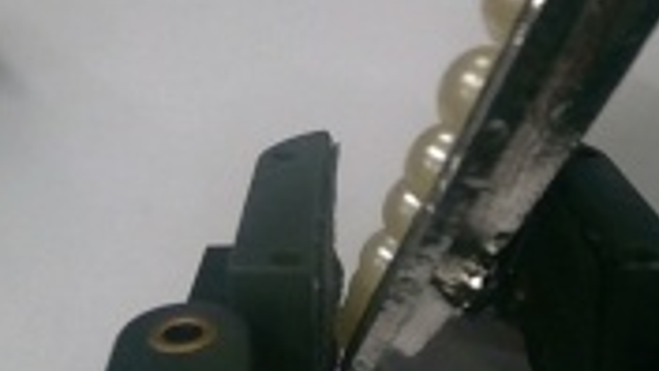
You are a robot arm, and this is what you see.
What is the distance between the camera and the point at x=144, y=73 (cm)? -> Its depth is about 23.7 cm.
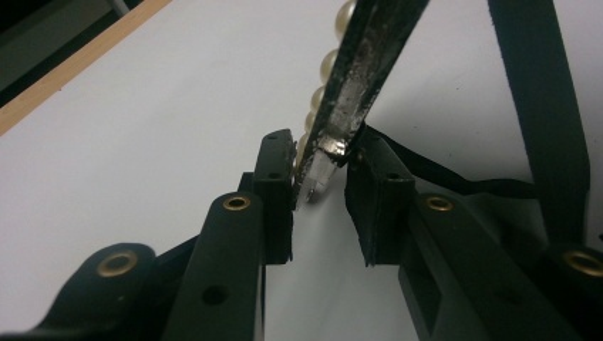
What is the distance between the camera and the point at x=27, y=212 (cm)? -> Its depth is about 19.7 cm.
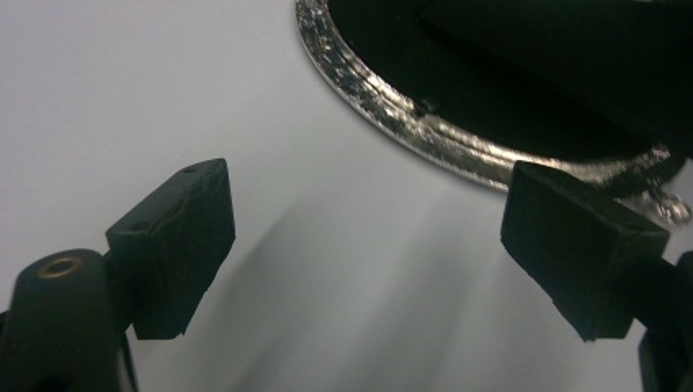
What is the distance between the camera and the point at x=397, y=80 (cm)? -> Its depth is about 14.1 cm.
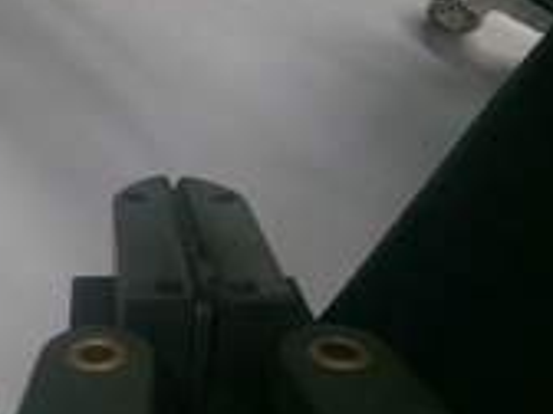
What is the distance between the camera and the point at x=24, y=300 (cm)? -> Its depth is about 11.4 cm.
